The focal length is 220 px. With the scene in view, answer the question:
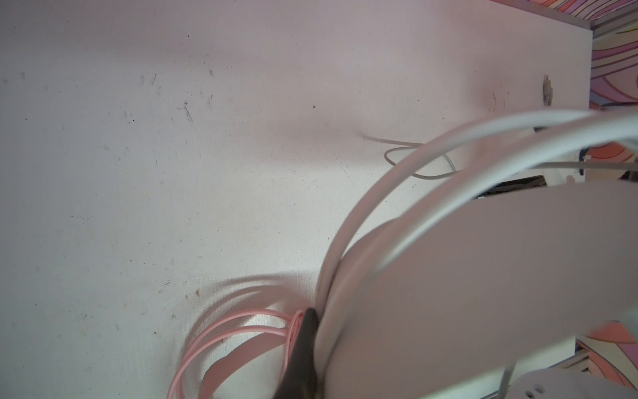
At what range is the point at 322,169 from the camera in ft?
1.023

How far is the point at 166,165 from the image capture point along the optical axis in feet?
0.831

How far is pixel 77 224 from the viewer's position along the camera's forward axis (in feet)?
0.759

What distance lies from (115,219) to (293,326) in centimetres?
22.4

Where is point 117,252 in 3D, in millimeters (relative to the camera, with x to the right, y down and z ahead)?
(-222, 58, 244)

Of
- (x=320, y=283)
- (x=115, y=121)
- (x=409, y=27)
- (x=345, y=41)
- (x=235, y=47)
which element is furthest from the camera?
(x=409, y=27)

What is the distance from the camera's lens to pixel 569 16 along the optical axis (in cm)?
48.0

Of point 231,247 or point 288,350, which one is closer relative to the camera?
point 288,350

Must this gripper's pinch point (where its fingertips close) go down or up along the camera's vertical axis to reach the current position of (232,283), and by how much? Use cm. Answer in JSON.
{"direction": "down", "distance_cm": 5.3}

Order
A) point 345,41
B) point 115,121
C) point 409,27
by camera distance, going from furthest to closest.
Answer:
point 409,27 → point 345,41 → point 115,121

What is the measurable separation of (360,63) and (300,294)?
12.52 inches

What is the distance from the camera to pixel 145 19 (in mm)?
239

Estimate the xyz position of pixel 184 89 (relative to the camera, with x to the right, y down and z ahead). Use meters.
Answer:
(-0.155, -0.113, 0.254)

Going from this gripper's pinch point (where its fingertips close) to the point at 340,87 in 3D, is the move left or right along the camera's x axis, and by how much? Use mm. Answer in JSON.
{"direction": "right", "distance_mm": 29}

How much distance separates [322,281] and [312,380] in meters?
0.034

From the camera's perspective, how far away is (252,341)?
10.29 inches

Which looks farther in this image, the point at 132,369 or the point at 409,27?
the point at 409,27

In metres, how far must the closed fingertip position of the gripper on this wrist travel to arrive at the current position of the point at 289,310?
0.240

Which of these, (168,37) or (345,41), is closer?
(168,37)

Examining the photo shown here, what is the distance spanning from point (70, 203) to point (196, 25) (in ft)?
0.733

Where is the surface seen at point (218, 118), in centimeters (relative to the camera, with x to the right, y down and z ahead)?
(-12.2, -8.6, 26.7)

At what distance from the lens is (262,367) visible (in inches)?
11.88

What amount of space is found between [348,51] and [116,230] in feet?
1.156

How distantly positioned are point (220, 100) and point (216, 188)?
0.320ft

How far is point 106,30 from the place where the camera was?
0.230m

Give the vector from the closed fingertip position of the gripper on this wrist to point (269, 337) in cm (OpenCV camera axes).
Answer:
(-5.7, 9.9, 15.9)

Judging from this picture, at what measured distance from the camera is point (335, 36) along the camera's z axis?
12.08 inches
